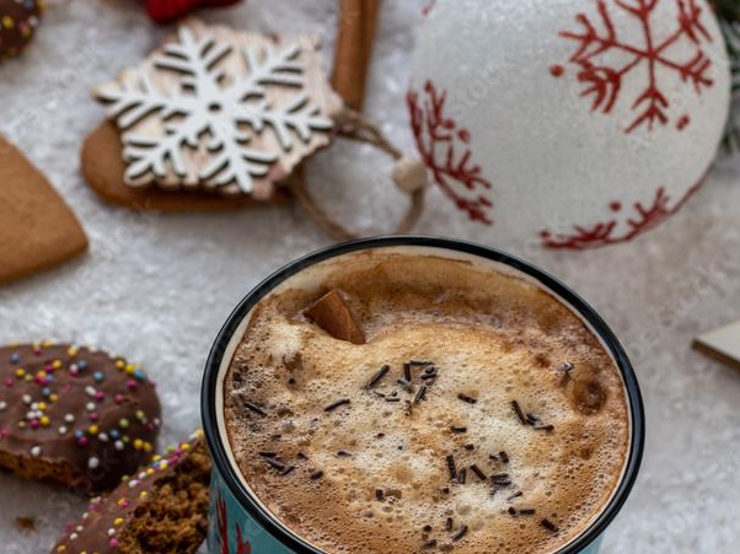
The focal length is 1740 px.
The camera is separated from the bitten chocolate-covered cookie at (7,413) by 41 centimeters.
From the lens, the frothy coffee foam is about 35 centimeters away.
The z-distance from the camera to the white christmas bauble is 40 centimeters.
